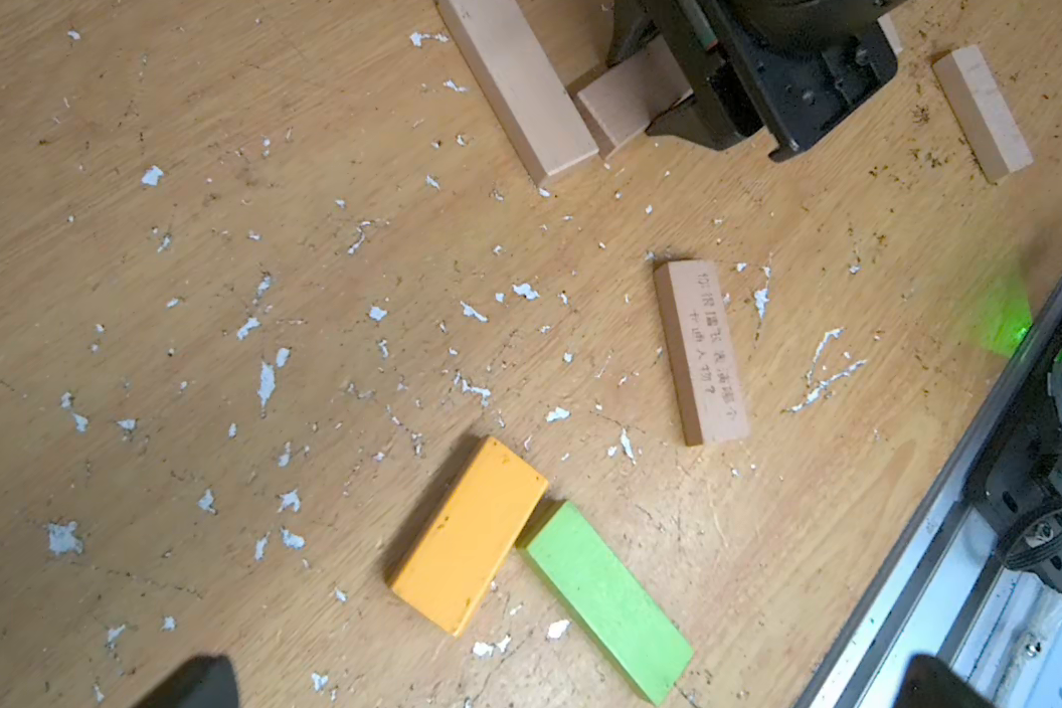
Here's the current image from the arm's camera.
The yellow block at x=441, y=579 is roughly 1.1 inches across.
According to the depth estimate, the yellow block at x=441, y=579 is 9.2 inches from the camera.
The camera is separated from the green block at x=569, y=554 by 9.9 inches.
